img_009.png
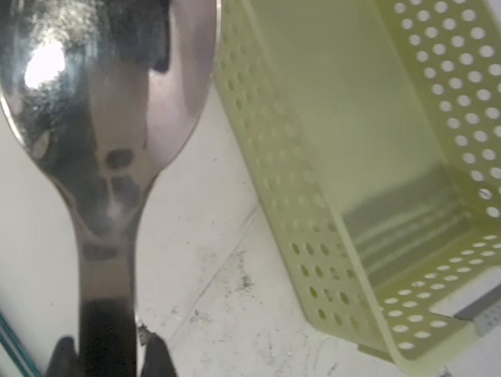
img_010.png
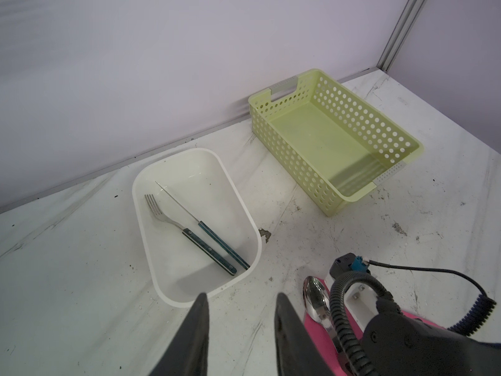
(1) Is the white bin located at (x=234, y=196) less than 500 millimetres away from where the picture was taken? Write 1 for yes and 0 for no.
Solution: 1
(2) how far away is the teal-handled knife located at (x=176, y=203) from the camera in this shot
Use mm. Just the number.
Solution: 416
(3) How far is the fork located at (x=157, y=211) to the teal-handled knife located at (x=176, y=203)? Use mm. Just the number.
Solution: 38
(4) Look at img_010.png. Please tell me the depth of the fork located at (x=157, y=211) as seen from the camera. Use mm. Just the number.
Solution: 399
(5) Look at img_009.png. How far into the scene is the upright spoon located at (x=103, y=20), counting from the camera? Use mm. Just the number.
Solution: 82
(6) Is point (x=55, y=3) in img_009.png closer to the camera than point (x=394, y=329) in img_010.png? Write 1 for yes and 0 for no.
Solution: 1
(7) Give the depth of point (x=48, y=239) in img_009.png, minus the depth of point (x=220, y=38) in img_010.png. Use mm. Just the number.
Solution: -120
